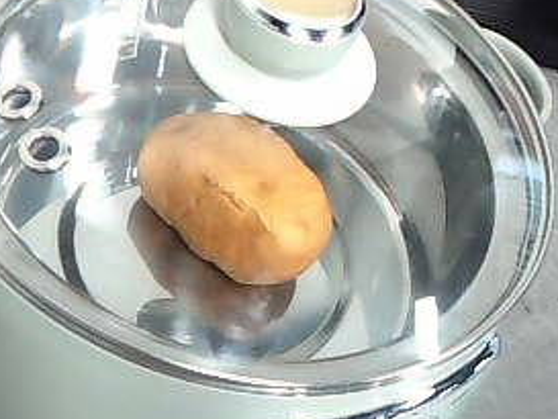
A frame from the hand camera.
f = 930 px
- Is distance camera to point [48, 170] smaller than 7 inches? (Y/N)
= N
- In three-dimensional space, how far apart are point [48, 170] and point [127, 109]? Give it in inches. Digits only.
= 2.1
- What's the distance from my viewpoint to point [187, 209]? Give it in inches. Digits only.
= 15.6
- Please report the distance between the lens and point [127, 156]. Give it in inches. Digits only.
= 17.4
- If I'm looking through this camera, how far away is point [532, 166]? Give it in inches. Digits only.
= 15.0
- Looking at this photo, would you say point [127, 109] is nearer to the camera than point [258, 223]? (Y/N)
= N
